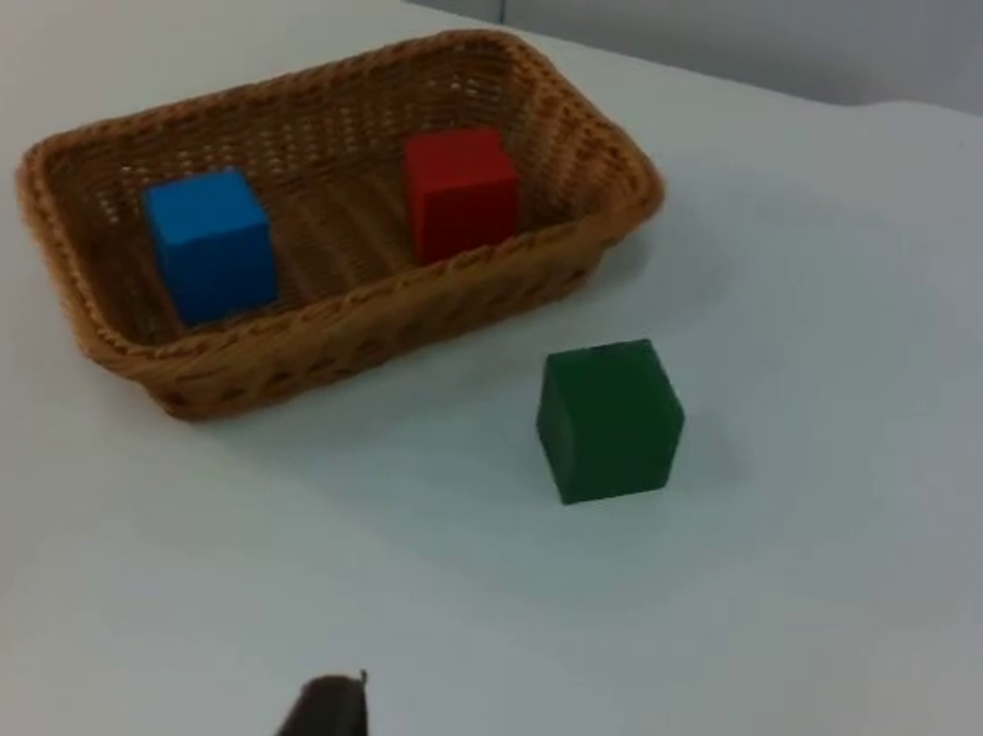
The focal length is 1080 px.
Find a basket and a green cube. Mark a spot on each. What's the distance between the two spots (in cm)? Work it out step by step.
Basket: pixel (327, 347), depth ~ 50.3 cm
Green cube: pixel (610, 422), depth ~ 45.0 cm
Difference in the image plane ~ 12.7 cm
Depth difference = 50.3 - 45.0 = 5.3 cm
Straight-line distance = sqrt(difference in the image plane**2 + depth difference**2) = sqrt(12.7**2 + 5.3**2) = 13.8 cm
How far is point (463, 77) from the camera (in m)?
0.626
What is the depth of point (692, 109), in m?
0.686
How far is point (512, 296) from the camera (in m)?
0.544
